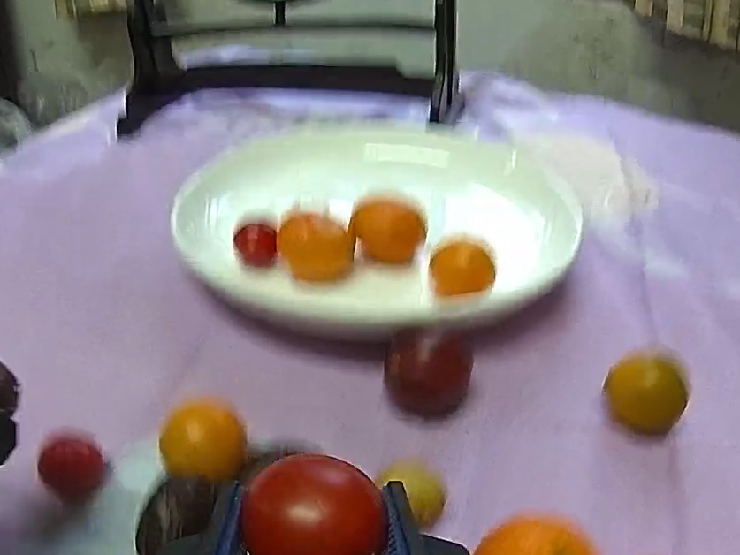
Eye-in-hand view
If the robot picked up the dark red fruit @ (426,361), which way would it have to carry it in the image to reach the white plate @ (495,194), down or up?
up
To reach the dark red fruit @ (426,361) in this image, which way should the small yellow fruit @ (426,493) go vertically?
up
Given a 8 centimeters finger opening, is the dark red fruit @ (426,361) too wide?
no
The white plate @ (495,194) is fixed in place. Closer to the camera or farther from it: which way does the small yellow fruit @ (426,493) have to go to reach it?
farther
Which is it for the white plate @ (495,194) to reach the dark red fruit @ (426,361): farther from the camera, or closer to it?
closer
